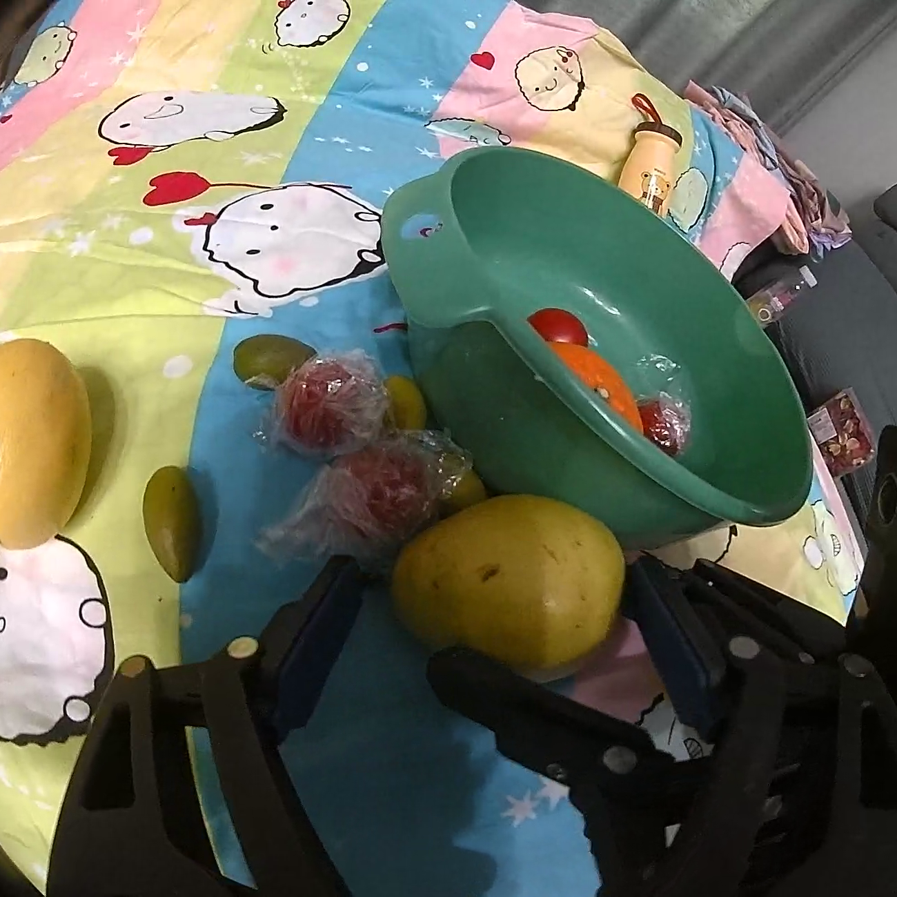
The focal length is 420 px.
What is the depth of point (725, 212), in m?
0.553
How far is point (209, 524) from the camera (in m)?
0.102
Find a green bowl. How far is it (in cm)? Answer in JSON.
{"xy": [505, 234], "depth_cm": 20.7}
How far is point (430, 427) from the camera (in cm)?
14.8
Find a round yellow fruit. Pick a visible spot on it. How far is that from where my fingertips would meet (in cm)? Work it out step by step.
Where the fingertips would meet: pixel (500, 560), depth ≈ 13.1 cm
Round yellow fruit: pixel (517, 577), depth ≈ 9.6 cm
Ahead = object depth − fingertip depth = 9.6 − 13.1 = -3.5 cm
Right of the fingertips ≈ 0.4 cm
Down from the fingertips ≈ -0.5 cm
Straight-line distance = √(ahead² + right² + down²) = √((-3.5)² + 0.4² + (-0.5)²) = 3.6 cm
